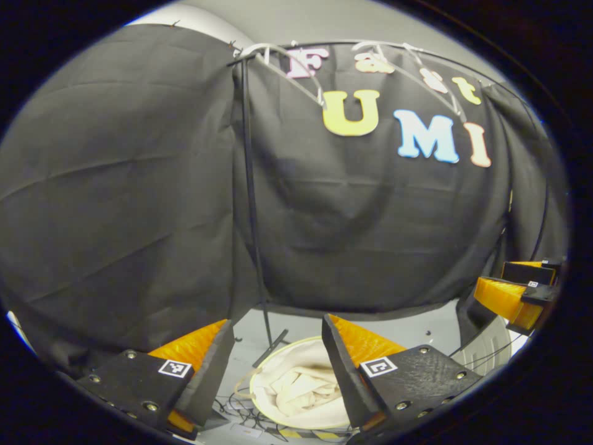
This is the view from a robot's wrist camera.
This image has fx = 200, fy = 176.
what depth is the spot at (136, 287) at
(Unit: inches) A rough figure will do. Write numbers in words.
Twenty-three inches
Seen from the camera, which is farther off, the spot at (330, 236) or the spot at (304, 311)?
The spot at (304, 311)
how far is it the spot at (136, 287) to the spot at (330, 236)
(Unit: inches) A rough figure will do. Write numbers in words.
Thirty-eight inches
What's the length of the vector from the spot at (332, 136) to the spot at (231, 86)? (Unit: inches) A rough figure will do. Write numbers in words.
Twenty-seven inches
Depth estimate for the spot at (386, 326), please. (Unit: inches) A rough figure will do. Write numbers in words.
Thirty-nine inches
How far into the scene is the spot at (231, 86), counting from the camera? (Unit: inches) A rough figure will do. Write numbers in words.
Thirty-three inches
